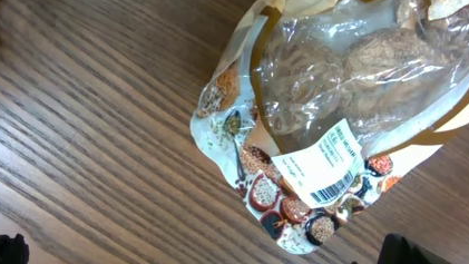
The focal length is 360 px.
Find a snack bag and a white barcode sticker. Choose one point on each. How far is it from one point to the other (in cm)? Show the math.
Snack bag: at (374, 55), depth ~ 15.0 cm
White barcode sticker: at (321, 168), depth ~ 16.9 cm
Difference across the image ~ 5.2 cm
Depth difference = 16.9 - 15.0 = 1.9 cm
Straight-line distance = sqrt(difference across the image**2 + depth difference**2) = sqrt(5.2**2 + 1.9**2) = 5.5 cm
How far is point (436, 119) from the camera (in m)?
0.190
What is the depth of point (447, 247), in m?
0.217
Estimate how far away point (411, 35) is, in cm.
14.8
